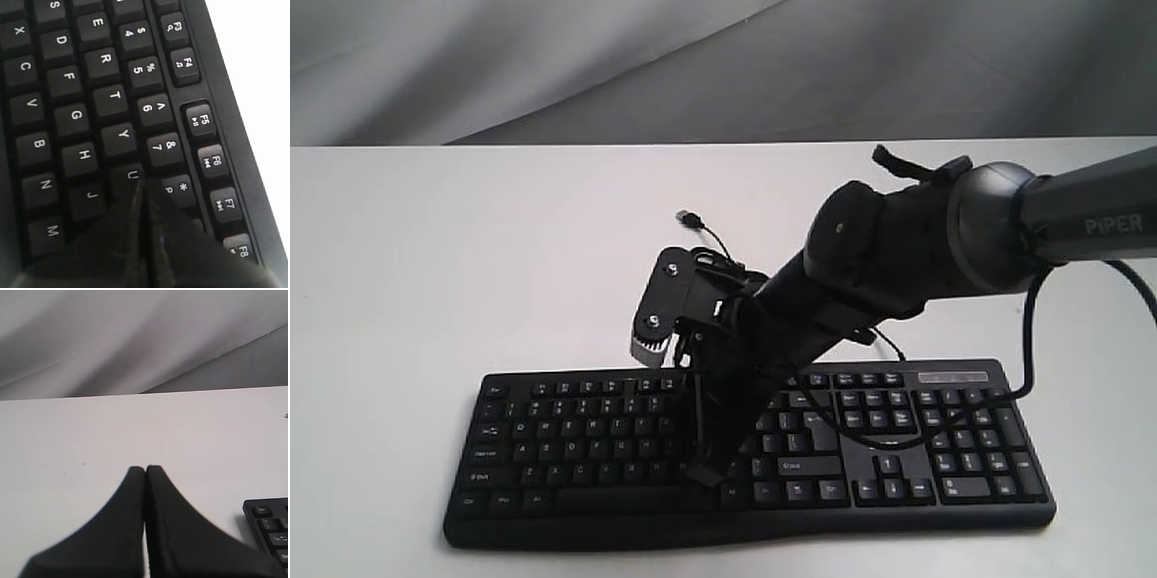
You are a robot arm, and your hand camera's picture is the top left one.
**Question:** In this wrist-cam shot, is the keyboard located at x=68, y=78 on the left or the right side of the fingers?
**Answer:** left

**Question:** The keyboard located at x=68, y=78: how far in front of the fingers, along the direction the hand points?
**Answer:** 0.039 m

